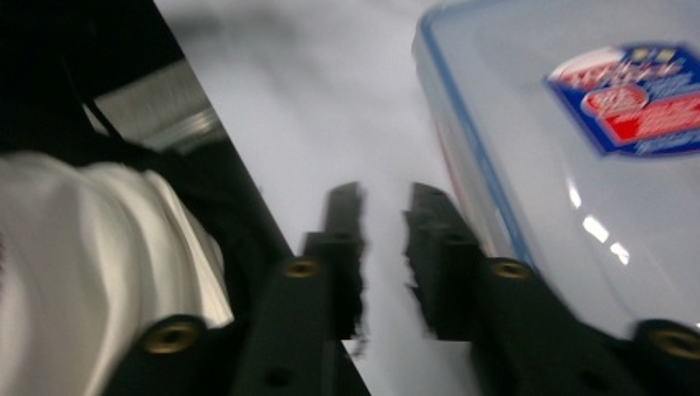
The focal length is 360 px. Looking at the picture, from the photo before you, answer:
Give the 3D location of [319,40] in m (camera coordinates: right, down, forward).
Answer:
(-0.027, -0.141, 0.321)

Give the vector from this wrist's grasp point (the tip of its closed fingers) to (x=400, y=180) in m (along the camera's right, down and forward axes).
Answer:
(0.022, -0.017, 0.102)

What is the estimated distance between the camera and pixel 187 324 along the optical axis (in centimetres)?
6.1

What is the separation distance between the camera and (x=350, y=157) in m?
0.23

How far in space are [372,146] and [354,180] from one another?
30mm

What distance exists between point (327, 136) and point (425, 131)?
6.6 centimetres

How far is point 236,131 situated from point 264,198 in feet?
0.24

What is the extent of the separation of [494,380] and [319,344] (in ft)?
0.10

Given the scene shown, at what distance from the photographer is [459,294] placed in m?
0.08

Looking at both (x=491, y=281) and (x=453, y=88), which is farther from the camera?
(x=453, y=88)

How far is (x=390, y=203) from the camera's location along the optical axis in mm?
206

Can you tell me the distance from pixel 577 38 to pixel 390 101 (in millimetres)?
123

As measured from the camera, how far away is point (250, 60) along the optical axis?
1.056 ft

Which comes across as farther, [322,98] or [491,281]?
[322,98]

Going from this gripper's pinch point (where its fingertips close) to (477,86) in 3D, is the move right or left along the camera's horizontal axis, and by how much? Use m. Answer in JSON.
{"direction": "right", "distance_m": 0.047}

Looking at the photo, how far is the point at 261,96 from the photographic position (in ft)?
0.94

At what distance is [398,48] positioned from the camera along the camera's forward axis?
0.29 metres

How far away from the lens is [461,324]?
8.0 centimetres

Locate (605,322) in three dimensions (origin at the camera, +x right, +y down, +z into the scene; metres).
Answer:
(0.106, 0.052, 0.147)

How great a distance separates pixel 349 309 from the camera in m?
0.08

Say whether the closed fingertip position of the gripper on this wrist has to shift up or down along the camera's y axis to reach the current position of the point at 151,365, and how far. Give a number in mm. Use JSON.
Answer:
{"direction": "down", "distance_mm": 19}

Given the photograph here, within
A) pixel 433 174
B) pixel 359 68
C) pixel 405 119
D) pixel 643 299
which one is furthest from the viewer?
pixel 359 68

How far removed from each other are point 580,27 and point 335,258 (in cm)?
15.9

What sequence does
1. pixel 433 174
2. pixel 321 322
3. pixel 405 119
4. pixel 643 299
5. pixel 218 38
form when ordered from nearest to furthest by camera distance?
1. pixel 321 322
2. pixel 643 299
3. pixel 433 174
4. pixel 405 119
5. pixel 218 38

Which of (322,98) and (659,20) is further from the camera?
(322,98)

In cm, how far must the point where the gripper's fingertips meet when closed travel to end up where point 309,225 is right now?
10.0

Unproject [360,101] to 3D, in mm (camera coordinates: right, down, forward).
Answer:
(8, -70, 263)
